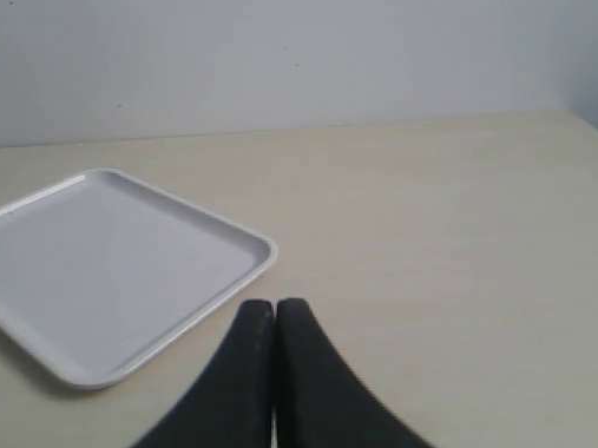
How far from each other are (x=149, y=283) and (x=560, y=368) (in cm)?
28.4

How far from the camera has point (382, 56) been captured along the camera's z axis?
0.641 m

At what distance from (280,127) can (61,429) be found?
1.392 feet

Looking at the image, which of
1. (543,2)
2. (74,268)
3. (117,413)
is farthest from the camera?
(543,2)

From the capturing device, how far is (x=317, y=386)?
0.085 meters

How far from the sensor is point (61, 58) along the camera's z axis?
592mm

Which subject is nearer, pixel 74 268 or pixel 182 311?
pixel 182 311

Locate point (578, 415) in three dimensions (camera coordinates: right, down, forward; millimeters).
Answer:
(157, 107, 348)

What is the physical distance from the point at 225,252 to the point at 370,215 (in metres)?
0.136

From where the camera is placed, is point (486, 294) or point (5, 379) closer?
point (5, 379)

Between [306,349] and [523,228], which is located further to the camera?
[523,228]

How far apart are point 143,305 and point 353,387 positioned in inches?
14.08

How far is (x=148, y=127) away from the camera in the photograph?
2.137 feet

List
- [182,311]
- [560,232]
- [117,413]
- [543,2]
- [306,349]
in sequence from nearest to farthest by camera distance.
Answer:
[306,349]
[117,413]
[182,311]
[560,232]
[543,2]

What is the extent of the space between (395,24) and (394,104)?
3.76 inches

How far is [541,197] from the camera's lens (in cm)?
55.0

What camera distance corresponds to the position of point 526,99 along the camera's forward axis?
700 millimetres

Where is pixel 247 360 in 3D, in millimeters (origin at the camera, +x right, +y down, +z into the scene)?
(-8, 21, 91)

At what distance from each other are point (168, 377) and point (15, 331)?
116 millimetres

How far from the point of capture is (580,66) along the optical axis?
0.683 meters

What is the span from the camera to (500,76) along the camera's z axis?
67.6cm

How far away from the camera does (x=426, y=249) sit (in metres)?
0.480

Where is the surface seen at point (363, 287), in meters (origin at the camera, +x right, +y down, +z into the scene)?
(0.048, 0.047, 0.440)
